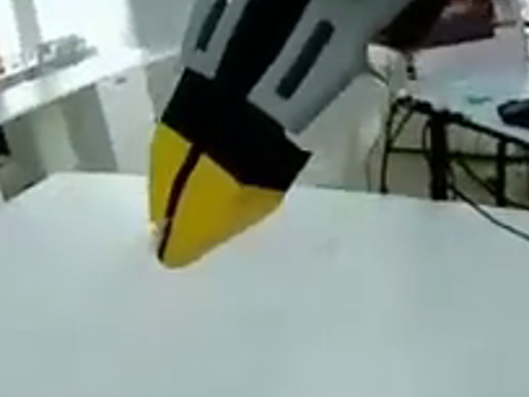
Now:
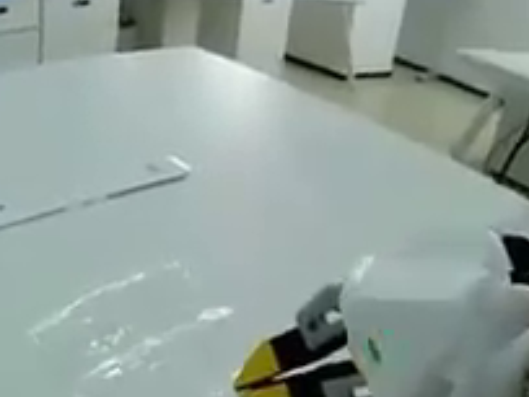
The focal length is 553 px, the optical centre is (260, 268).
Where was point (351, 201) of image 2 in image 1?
[247, 284]
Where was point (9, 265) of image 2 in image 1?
out of view
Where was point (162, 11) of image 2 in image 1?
[30, 131]
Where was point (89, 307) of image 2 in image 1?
out of view
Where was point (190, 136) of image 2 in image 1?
[83, 278]
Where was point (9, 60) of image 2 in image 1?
out of view
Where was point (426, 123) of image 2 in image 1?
hidden
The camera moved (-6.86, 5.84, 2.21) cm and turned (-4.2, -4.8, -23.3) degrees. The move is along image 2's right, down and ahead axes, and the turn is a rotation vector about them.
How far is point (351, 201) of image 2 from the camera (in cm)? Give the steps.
Same point in image 1: (247, 284)
Lens distortion: small
With the camera's turn undone = (247, 284) rotated by (4.2, 4.8, 23.3) degrees = (295, 247)
Shift in x = 295 − 351 = -56 px
Pixels from centre = 295 − 260 = 35 px
Depth = (focal length × move right − pixels from centre × move ahead) / shift = (553 × (-6.86) − 35 × 2.21) / (-56) = (-3793.58 − 77.35) / (-56) = -3870.93 / (-56) = 69.1 cm
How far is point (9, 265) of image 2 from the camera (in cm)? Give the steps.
Same point in image 1: out of view, so can't triangulate
Depth ≈ 47.3 cm
